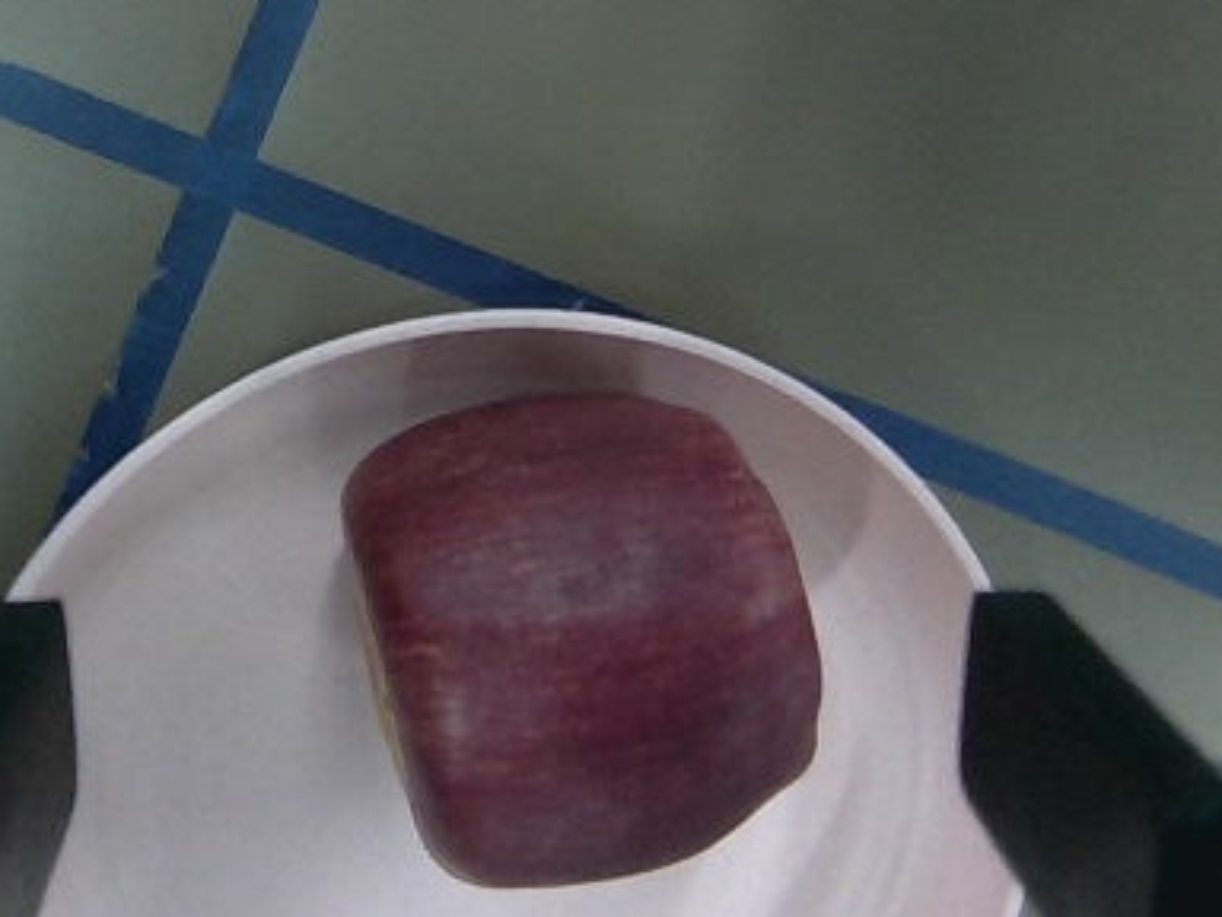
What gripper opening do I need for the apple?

about 0.06 m

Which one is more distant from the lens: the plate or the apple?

the plate

